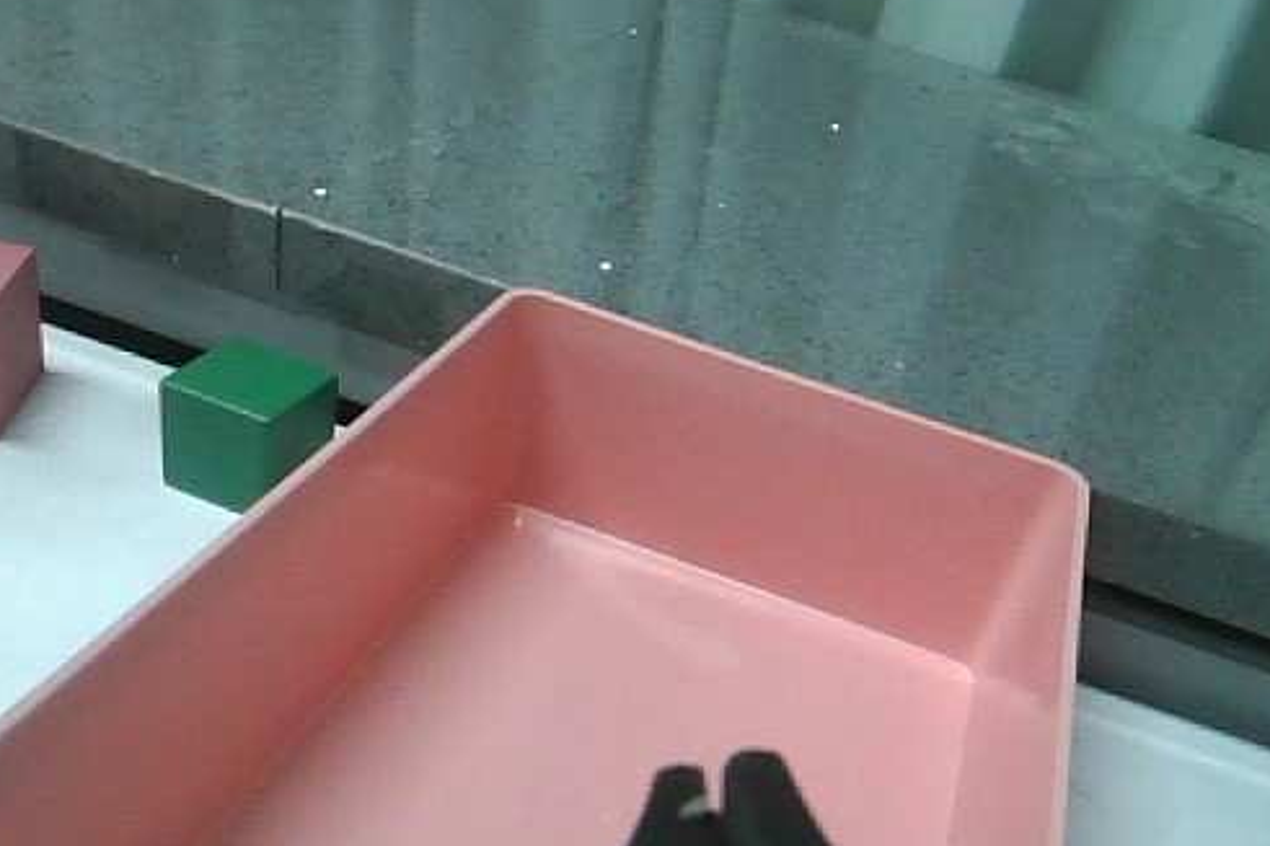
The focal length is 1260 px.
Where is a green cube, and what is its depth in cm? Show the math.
Pixel: (244, 410)
Opposite edges: (211, 501), (269, 346)
Size in pixels = √((269 − 211)² + (501 − 346)²) = 165 px
True size ≈ 6.8 cm
Distance from the camera = focal length × true size / size in pixels = 1260 × 6.8 / 165 = 51.9 cm
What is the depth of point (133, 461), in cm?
52.5
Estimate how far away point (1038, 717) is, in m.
0.39
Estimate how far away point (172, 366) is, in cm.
57.8
